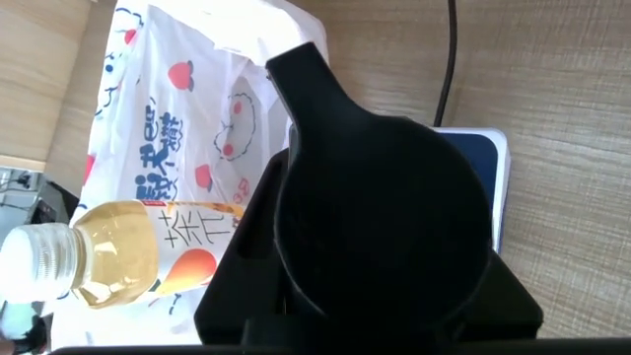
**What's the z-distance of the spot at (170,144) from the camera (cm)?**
32.7 centimeters

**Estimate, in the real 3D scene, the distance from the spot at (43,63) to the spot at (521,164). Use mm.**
720 millimeters

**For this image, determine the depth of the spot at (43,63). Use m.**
0.551 meters

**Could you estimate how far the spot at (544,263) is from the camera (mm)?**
207 millimeters

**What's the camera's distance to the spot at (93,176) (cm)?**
26.6 centimeters

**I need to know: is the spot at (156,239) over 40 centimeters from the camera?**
no

